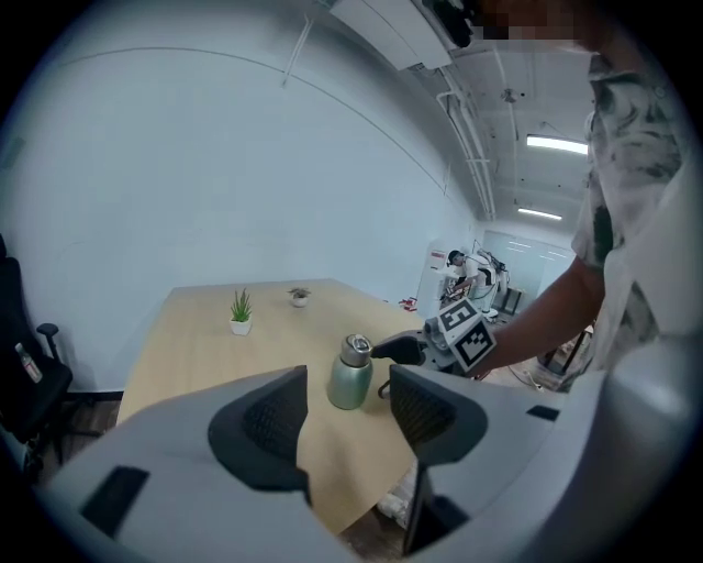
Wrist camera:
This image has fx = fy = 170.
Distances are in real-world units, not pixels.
Can you measure the spot at [446, 183] to the spot at [413, 191]?
=> Roughly 1.29 m.
Which is further off, the spot at [338, 185] or the spot at [446, 183]?
=> Farther: the spot at [446, 183]
Give the depth of the spot at [413, 191] relative to the camera.
=> The depth is 1.83 m.
What is the depth value of the spot at [395, 183]?
=> About 1.58 m from the camera.
Give the depth of the spot at [386, 214] relative to the camera.
=> I'd estimate 1.59 m.
Tell me the distance from the camera to the spot at [342, 267].
=> Close to 1.38 m.
Depth of the spot at [315, 317] from the viewer?
=> That's 0.62 m.
